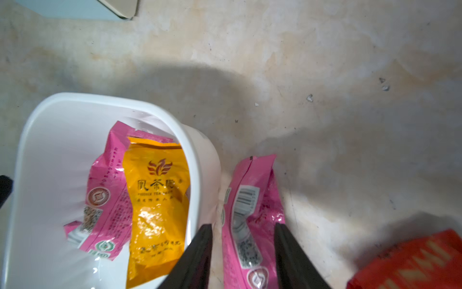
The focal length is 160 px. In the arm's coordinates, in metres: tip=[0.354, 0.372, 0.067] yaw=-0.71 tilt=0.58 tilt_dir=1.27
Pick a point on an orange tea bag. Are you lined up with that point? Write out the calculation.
Orange tea bag: at (157, 200)
Going straight down, the gripper lands at: (237, 229)
Error right in the image ≈ -0.054 m
Error up in the image ≈ 0.014 m
Image right, in the arm's axes = (cos(yaw), sin(yaw)) = (cos(-0.71), sin(-0.71)) = (0.758, -0.652)
Image up, in the arm's axes = (-sin(yaw), cos(yaw)) = (0.652, 0.758)
Move = error right × image right + error up × image up = -0.054 × (0.758, -0.652) + 0.014 × (0.652, 0.758) = (-0.032, 0.046) m
New position = tip + move = (0.354, 0.372) + (-0.032, 0.046) = (0.322, 0.418) m
Distance to move = √((-0.032)² + 0.046²) = 0.056 m
Lined up (within 0.02 m)? 0.056 ≥ 0.02, so no
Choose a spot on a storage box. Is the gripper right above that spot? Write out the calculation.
Storage box: at (75, 96)
Going straight down, the gripper lands at: (237, 229)
Error right in the image ≈ -0.111 m
Error up in the image ≈ 0.080 m
Image right, in the arm's axes = (cos(yaw), sin(yaw)) = (cos(-0.71), sin(-0.71)) = (0.758, -0.652)
Image up, in the arm's axes = (-sin(yaw), cos(yaw)) = (0.652, 0.758)
Move = error right × image right + error up × image up = -0.111 × (0.758, -0.652) + 0.080 × (0.652, 0.758) = (-0.032, 0.133) m
New position = tip + move = (0.354, 0.372) + (-0.032, 0.133) = (0.322, 0.505) m
Distance to move = √((-0.032)² + 0.133²) = 0.137 m
Lined up (within 0.02 m)? 0.137 ≥ 0.02, so no
